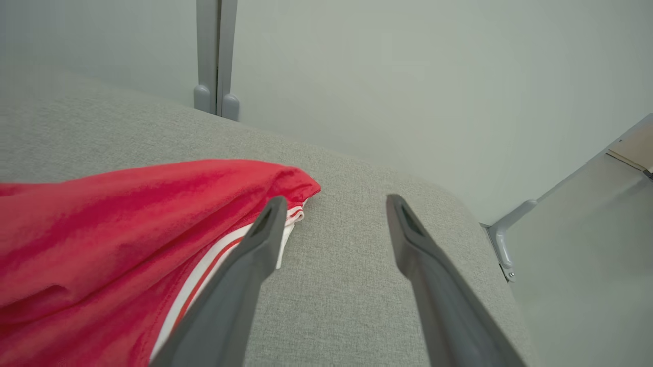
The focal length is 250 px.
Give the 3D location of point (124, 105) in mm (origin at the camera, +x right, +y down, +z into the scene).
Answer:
(-244, -93, 299)

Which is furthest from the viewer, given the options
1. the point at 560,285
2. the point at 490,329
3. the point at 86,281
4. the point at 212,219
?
the point at 560,285

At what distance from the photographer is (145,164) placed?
246 millimetres

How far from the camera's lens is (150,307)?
16.4cm

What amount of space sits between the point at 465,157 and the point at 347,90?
1.249ft

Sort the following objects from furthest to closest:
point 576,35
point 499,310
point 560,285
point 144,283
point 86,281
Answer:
1. point 560,285
2. point 576,35
3. point 499,310
4. point 144,283
5. point 86,281

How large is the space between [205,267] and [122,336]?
0.062m

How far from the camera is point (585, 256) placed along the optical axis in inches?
64.02

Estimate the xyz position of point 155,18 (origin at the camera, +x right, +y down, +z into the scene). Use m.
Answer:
(-0.349, -0.338, 0.503)

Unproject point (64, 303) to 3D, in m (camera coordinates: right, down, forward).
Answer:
(-0.146, 0.068, 0.132)

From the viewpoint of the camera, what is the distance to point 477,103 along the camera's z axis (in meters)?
0.581

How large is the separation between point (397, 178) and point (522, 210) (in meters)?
0.673

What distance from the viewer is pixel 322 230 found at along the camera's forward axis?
26.9cm

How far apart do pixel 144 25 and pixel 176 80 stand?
4.84 inches

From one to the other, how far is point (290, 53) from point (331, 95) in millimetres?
130

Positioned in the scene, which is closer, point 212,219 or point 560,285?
point 212,219

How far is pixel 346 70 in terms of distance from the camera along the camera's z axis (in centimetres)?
55.3

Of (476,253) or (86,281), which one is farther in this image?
(476,253)

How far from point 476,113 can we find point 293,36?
456 mm

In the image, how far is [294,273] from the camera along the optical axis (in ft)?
0.744

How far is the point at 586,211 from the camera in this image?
2.057 metres

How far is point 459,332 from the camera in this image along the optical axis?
59 millimetres

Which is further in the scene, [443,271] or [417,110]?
[417,110]
